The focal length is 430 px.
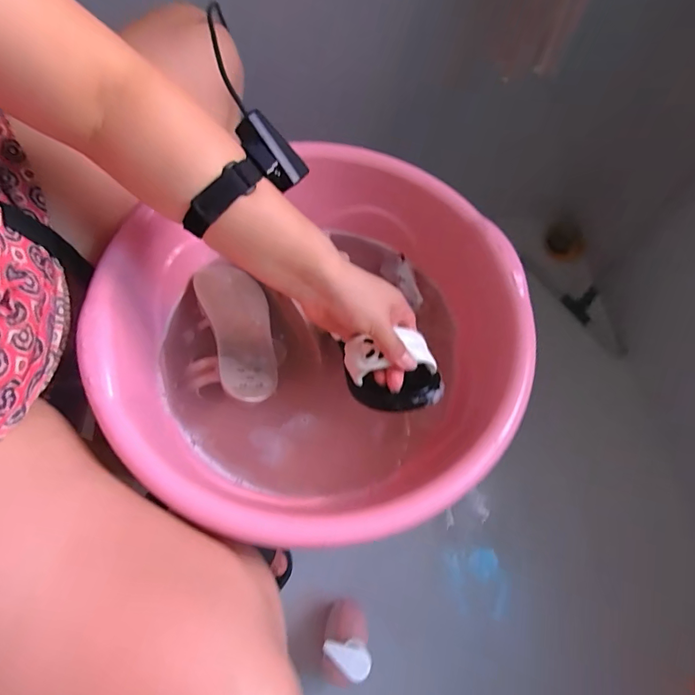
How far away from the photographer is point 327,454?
48.9 centimetres

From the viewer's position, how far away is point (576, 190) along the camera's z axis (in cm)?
104.5

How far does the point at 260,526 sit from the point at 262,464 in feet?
0.431

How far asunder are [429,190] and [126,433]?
42.8cm

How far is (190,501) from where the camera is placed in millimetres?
358

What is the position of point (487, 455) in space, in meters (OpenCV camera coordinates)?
(0.126, 0.098, 0.396)

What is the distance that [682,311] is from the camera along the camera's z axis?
88.1 cm

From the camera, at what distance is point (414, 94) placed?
1.137m

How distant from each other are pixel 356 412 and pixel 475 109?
1051mm

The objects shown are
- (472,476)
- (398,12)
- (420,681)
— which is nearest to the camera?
(472,476)

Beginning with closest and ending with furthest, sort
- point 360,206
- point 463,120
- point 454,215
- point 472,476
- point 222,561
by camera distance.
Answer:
point 222,561 → point 472,476 → point 454,215 → point 360,206 → point 463,120

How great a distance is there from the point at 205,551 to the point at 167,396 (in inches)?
8.83

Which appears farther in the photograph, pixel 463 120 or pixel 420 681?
pixel 463 120

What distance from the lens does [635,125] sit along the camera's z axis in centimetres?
98.9

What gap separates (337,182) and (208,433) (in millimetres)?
360

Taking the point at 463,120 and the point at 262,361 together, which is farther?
the point at 463,120

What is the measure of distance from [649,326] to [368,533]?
34.15 inches

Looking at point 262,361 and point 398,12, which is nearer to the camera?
point 262,361

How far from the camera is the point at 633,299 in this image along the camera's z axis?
0.956 metres

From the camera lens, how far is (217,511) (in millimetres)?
354

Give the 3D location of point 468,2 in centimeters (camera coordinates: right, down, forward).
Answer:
(23.2, -66.8, 82.4)

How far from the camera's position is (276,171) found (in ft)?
1.210

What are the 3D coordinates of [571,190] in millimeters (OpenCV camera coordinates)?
(543, -383, 1056)
